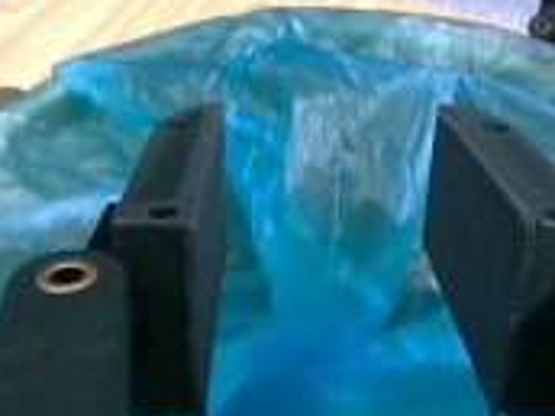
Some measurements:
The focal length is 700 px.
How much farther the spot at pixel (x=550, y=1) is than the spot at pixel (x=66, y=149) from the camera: 8 cm.
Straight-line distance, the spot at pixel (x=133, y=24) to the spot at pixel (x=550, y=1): 34 cm.
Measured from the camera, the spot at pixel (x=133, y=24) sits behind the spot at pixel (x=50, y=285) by 44 cm.
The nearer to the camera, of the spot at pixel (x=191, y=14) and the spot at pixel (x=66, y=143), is the spot at pixel (x=66, y=143).
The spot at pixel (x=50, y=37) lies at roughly 50 cm from the camera.
